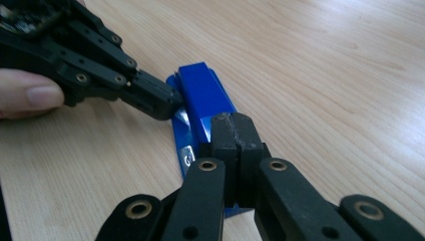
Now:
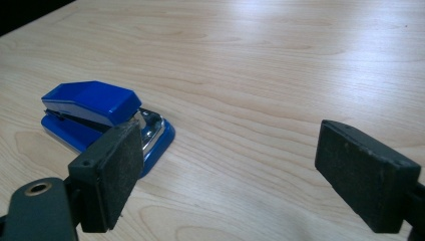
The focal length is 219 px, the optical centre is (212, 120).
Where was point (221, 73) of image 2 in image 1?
[377, 108]
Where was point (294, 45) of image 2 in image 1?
out of view
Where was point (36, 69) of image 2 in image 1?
[161, 17]
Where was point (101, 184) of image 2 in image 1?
on the gripper
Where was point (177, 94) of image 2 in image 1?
[322, 115]
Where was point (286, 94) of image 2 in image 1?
out of view
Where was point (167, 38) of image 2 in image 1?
[308, 33]
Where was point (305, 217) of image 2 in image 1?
out of view
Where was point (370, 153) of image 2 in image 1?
on the gripper
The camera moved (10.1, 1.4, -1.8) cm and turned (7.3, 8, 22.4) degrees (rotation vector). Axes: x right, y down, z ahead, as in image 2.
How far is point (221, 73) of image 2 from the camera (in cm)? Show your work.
In image 1: (377, 108)
Lens distortion: small
Without the rotation = (377, 108) rotated by (-7.3, -8, -22.4) degrees = (322, 85)
Disparity in x = 322 − 221 = 101 px
Pixels from centre = 322 − 212 = 110 px
Depth = (focal length × move right − pixels from centre × move ahead) / disparity = (219 × 10.1 − 110 × (-1.8)) / 101 = (2211.9 − (-198)) / 101 = 2409.9 / 101 = 23.9 cm
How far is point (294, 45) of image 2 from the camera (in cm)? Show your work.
In image 1: out of view, so can't triangulate
Depth ≈ 25.0 cm
